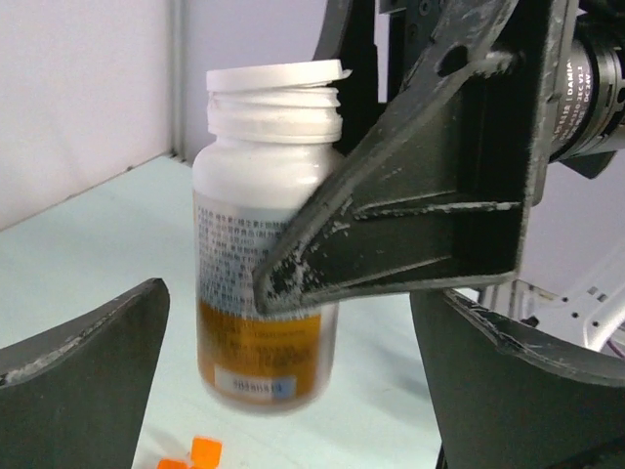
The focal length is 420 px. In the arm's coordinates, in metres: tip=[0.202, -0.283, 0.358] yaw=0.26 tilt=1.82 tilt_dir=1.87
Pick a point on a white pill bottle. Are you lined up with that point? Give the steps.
White pill bottle: pixel (265, 356)
Where the gripper would land if it went straight down: (288, 288)
Offset right in the picture ≈ -0.006 m
Offset up in the picture ≈ -0.031 m
Picture right, in the arm's axes = (cos(yaw), sin(yaw)) = (cos(0.26), sin(0.26)) = (0.966, 0.257)
Picture up, in the arm's axes = (-sin(yaw), cos(yaw)) = (-0.257, 0.966)
Move = offset right × picture right + offset up × picture up = -0.006 × (0.966, 0.257) + (-0.031) × (-0.257, 0.966) = (0.002, -0.031) m
Target = tip + move = (0.202, -0.283) + (0.002, -0.031) = (0.204, -0.314) m
Length of the move = √(0.002² + (-0.031)²) = 0.031 m
Lined up (within 0.02 m)? 0.031 ≥ 0.02, so no
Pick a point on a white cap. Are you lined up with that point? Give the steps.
White cap: pixel (306, 73)
Where the gripper would land if it went straight down: (288, 288)
Offset right in the picture ≈ -0.007 m (measured in the arm's xy plane; from this camera angle, the point appears right of the landing spot)
Offset up in the picture ≈ 0.003 m
Picture right, in the arm's axes = (cos(yaw), sin(yaw)) = (cos(0.26), sin(0.26)) = (0.966, 0.257)
Picture up, in the arm's axes = (-sin(yaw), cos(yaw)) = (-0.257, 0.966)
Move = offset right × picture right + offset up × picture up = -0.007 × (0.966, 0.257) + 0.003 × (-0.257, 0.966) = (-0.008, 0.001) m
Target = tip + move = (0.202, -0.283) + (-0.008, 0.001) = (0.194, -0.282) m
Length of the move = √((-0.008)² + 0.001²) = 0.008 m
Lined up (within 0.02 m)? 0.008 < 0.02, so yes
